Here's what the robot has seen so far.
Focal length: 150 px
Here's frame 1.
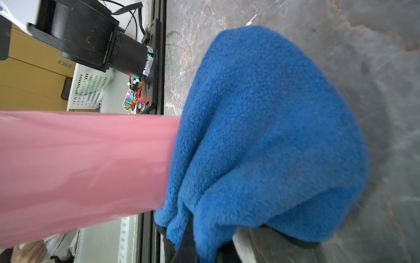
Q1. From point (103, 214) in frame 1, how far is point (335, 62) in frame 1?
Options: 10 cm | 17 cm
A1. 17 cm

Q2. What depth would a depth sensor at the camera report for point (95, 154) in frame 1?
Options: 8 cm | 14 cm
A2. 8 cm

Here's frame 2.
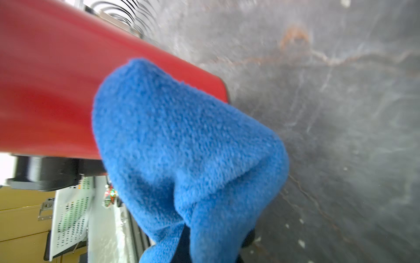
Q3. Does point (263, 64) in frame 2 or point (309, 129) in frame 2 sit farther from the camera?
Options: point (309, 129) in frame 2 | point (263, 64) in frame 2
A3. point (263, 64) in frame 2

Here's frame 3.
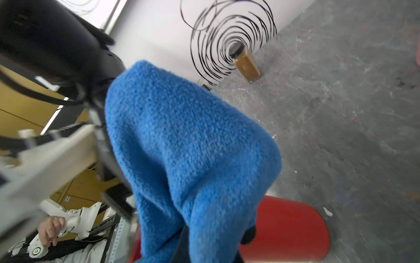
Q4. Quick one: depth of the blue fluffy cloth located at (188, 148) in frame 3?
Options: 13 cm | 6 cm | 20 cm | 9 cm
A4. 6 cm

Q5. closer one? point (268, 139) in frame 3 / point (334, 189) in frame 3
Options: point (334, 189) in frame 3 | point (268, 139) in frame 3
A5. point (268, 139) in frame 3

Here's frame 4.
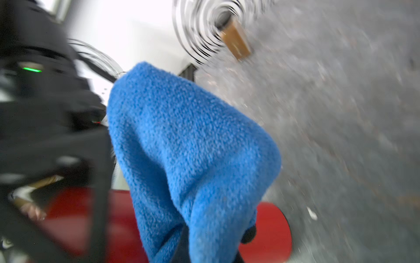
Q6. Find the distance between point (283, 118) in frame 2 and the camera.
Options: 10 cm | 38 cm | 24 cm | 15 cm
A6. 10 cm

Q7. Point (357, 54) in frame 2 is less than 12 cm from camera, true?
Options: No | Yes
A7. Yes

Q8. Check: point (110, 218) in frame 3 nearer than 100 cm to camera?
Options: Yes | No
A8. Yes

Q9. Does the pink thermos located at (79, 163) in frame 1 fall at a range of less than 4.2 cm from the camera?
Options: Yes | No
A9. No

